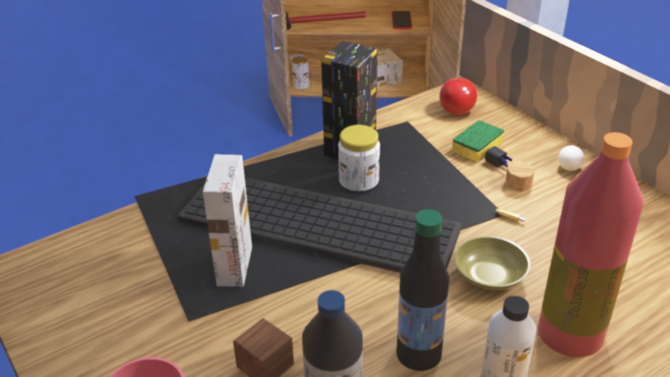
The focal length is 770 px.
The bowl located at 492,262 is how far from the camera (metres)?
1.15m
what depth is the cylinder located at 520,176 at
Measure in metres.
1.27m
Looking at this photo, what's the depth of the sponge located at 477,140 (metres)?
1.37m
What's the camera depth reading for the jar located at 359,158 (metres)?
1.25m
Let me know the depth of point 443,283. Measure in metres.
0.91m
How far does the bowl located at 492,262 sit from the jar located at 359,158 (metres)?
0.27m
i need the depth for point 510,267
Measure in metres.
1.14m
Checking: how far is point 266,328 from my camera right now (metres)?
0.98m
